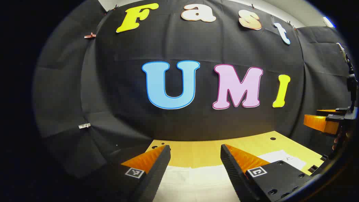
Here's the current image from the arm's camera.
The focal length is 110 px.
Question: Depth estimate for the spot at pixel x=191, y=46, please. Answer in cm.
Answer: Close to 56 cm.

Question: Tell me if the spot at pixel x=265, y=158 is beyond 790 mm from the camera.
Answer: no

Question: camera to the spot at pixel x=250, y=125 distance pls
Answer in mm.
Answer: Around 724 mm.

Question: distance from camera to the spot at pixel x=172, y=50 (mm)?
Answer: Around 574 mm.

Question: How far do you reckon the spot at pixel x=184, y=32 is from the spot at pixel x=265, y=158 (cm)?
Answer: Around 102 cm, point to point.

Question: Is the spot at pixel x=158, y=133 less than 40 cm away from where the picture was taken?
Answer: no

